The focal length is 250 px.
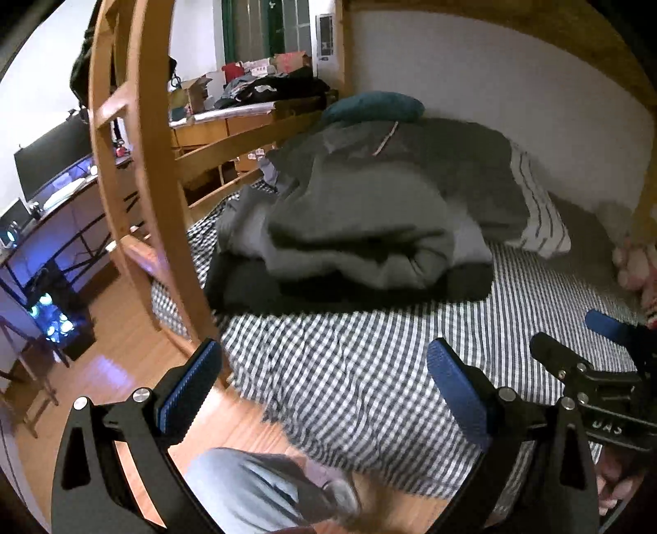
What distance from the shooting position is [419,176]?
33.2cm

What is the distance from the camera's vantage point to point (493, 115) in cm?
86.1

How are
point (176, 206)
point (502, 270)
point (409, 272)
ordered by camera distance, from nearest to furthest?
1. point (176, 206)
2. point (409, 272)
3. point (502, 270)

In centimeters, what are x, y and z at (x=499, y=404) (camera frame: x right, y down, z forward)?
(6.0, 4.5, 6.5)

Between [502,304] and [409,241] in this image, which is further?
[502,304]

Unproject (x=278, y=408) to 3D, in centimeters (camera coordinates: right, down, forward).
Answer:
(-7.4, 20.2, 34.7)

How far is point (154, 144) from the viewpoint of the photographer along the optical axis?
0.190 meters

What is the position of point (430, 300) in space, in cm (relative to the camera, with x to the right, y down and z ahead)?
(17.5, 4.1, 40.7)

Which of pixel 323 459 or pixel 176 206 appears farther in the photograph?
pixel 323 459

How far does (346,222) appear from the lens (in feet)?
0.988

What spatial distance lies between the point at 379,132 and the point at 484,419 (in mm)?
885

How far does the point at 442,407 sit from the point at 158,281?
52.0 centimetres

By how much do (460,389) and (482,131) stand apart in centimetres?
123.9

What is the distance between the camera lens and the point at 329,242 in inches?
12.10

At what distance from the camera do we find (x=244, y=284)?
1.183ft

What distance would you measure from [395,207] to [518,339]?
1.050 ft

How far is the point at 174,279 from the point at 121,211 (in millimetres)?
244

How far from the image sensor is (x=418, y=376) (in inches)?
12.26

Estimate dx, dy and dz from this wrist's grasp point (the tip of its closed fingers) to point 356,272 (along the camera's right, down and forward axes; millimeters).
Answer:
(38, -39, 197)

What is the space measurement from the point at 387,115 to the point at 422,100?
1.351 feet

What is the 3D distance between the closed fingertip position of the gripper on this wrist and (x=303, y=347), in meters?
0.232

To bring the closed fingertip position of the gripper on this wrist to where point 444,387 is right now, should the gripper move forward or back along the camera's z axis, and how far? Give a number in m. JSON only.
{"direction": "back", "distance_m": 0.034}

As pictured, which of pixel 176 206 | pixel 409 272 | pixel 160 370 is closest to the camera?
pixel 176 206

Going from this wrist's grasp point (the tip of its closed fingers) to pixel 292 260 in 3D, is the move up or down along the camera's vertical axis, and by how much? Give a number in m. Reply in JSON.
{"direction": "up", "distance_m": 0.055}

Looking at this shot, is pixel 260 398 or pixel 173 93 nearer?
pixel 260 398

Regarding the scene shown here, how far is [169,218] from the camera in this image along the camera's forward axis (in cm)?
24.4

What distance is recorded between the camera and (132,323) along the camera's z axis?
978 mm
